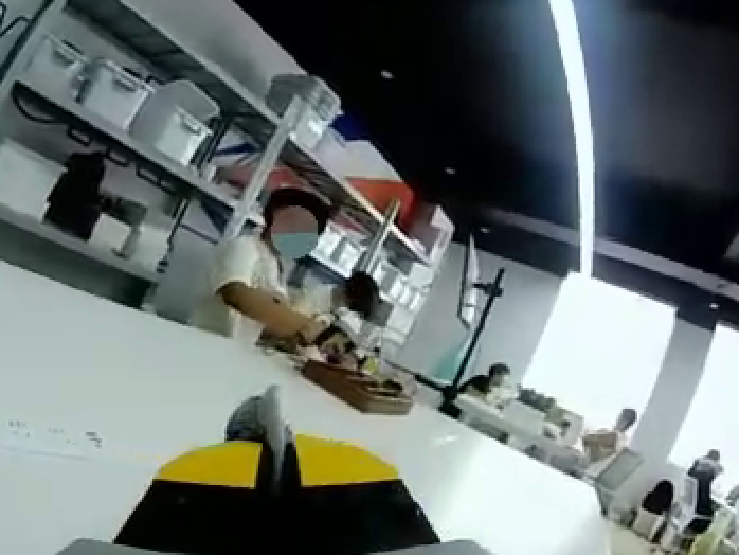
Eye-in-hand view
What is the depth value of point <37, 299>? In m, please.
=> Depth: 0.627 meters.
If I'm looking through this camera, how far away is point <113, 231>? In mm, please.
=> About 2171 millimeters.
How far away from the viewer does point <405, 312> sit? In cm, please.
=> Maybe 518.9 centimeters.
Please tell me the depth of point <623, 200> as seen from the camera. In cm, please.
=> 388.4 centimeters or so.
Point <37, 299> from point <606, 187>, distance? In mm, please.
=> Roughly 4387 millimeters in a straight line.
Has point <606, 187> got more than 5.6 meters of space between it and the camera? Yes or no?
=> No
